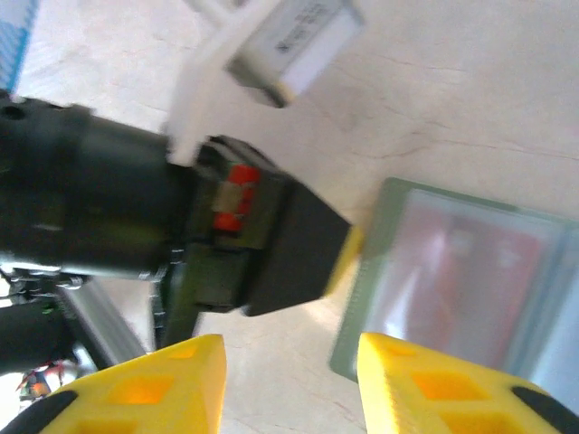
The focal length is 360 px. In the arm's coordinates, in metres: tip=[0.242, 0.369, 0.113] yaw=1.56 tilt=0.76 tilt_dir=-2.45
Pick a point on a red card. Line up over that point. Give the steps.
Red card: at (470, 280)
Going straight down, the gripper lands at: (394, 303)
Gap right in the picture ≈ 0.035 m
Gap up in the picture ≈ 0.012 m
Picture right, in the arm's axes = (cos(yaw), sin(yaw)) = (cos(1.56), sin(1.56)) = (0.011, 1.000)
Picture up, in the arm's axes = (-sin(yaw), cos(yaw)) = (-1.000, 0.011)
Move = gap right * picture right + gap up * picture up = 0.035 * (0.011, 1.000) + 0.012 * (-1.000, 0.011) = (-0.012, 0.035) m
Goal = tip + move = (0.242, 0.369) + (-0.012, 0.035) = (0.230, 0.404) m
Distance to move = sqrt((-0.012)^2 + 0.035^2) = 0.037 m
Already lined up (within 0.02 m)? 0.037 >= 0.02, so no
